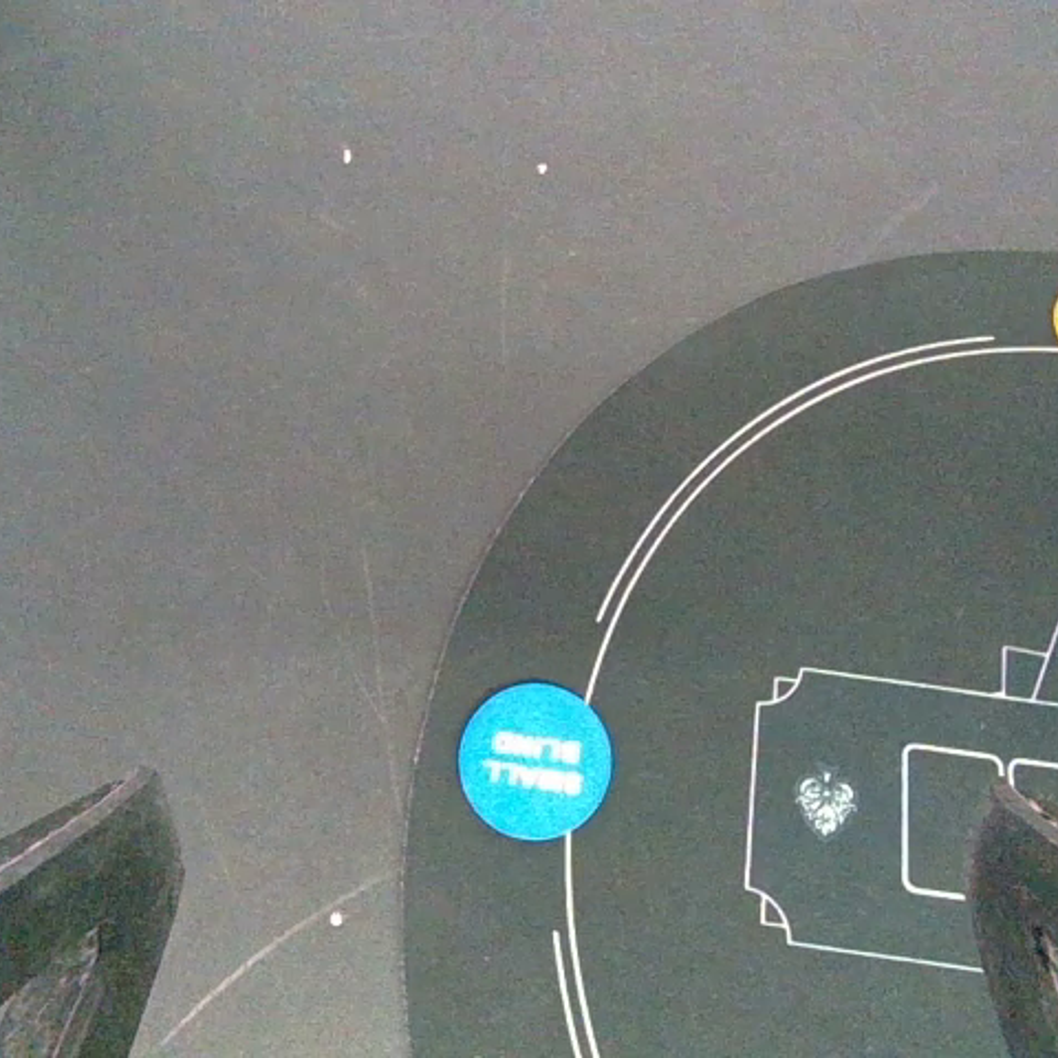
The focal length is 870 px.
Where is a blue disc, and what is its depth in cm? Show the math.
Pixel: (534, 748)
Endpoints: (479, 817), (590, 706)
Span in the image = √((590 - 479)² + (817 - 706)²) = 157 px
True span ≈ 4.9 cm
Distance = focal length × true span / span in the image = 870 × 4.9 / 157 = 27.2 cm
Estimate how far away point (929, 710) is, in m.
0.289
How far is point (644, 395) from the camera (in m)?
0.332
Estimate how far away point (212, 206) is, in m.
0.362
